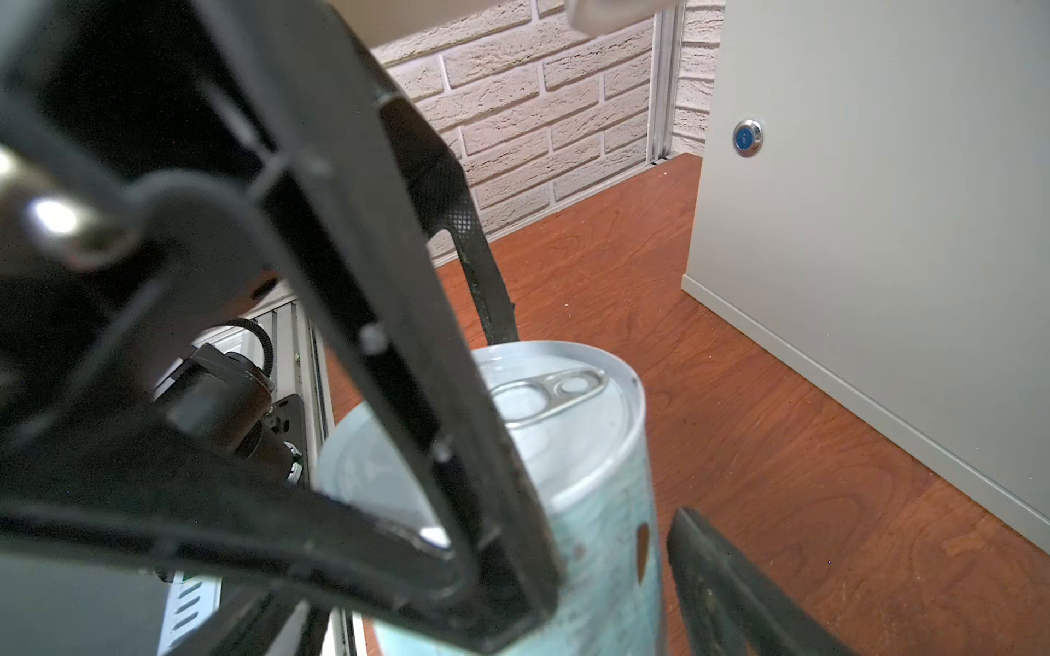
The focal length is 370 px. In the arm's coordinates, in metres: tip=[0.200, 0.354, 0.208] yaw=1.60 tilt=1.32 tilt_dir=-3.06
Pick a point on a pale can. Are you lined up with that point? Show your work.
Pale can: at (597, 512)
Going straight down, the gripper lands: below the picture
Gap right in the picture ≈ 0.024 m
Gap up in the picture ≈ -0.013 m (measured in the arm's xy plane; from this camera angle, the point appears above the landing spot)
Picture right, in the arm's axes = (cos(yaw), sin(yaw)) = (cos(1.60), sin(1.60)) = (-0.029, 1.000)
Picture up, in the arm's axes = (-sin(yaw), cos(yaw)) = (-1.000, -0.029)
Move = gap right * picture right + gap up * picture up = 0.024 * (-0.029, 1.000) + (-0.013) * (-1.000, -0.029) = (0.012, 0.024) m
Goal = tip + move = (0.200, 0.354) + (0.012, 0.024) = (0.212, 0.378) m
Distance to move = sqrt(0.012^2 + 0.024^2) = 0.027 m
Lined up (within 0.02 m)? 0.027 >= 0.02, so no
